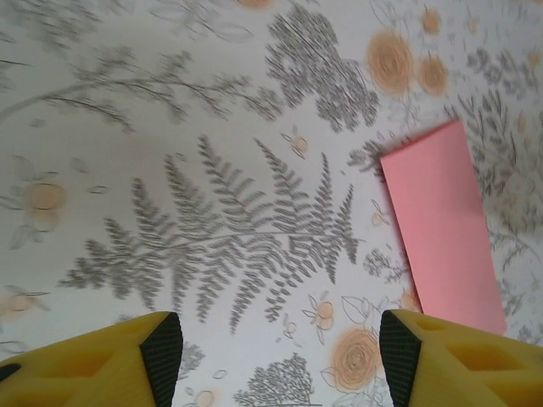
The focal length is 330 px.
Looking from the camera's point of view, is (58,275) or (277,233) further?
(277,233)

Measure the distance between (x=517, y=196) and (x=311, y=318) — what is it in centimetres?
22.9

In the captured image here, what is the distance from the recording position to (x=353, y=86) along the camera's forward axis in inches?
8.10

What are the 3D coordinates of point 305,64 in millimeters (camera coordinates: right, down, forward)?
(18, -80, 189)

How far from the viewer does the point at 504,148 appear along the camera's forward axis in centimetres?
28.1

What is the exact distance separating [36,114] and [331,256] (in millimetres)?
162

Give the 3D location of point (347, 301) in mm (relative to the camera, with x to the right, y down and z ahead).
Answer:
(46, 61, 206)

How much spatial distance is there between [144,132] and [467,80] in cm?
24.4

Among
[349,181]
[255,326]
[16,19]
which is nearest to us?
[16,19]

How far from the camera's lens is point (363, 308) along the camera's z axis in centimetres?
21.3

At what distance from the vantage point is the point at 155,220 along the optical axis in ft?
0.506

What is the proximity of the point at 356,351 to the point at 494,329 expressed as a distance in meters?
0.150

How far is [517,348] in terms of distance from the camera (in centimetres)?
6.7

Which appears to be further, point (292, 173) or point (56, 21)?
point (292, 173)

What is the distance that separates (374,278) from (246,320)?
9.1cm

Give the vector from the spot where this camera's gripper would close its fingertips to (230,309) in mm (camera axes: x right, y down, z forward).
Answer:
(-25, 20, 78)

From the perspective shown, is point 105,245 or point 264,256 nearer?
point 105,245

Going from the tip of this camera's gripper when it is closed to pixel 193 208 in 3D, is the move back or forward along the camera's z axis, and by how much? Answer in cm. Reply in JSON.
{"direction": "forward", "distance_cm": 6.8}

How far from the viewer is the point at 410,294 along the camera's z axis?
232 mm

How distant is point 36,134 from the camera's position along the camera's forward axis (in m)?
0.133

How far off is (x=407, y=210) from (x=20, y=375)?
21.8 centimetres

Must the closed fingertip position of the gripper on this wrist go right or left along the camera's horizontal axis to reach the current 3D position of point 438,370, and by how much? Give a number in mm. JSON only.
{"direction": "right", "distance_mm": 29}

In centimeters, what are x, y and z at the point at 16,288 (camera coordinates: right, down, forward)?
(-10.3, 3.4, 13.1)

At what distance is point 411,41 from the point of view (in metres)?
0.228

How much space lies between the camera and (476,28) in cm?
26.1

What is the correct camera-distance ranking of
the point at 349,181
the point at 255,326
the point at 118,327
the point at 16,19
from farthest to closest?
the point at 349,181 → the point at 255,326 → the point at 16,19 → the point at 118,327

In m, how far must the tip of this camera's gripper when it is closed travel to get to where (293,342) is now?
0.106
